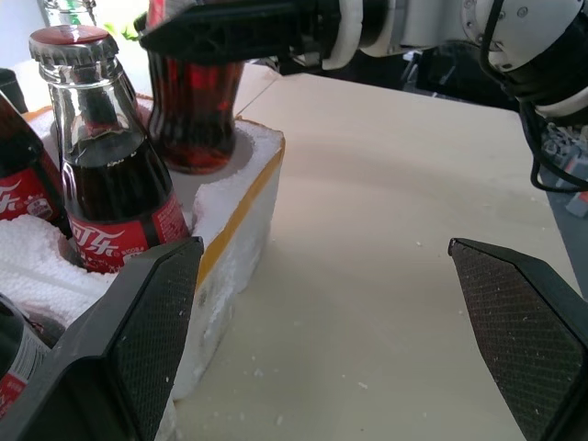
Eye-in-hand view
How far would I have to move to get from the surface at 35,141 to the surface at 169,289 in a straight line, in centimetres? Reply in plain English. Best guess: 16.1 centimeters.
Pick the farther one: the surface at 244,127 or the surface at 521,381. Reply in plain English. I think the surface at 244,127.
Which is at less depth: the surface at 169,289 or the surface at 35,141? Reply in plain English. The surface at 169,289 is closest.
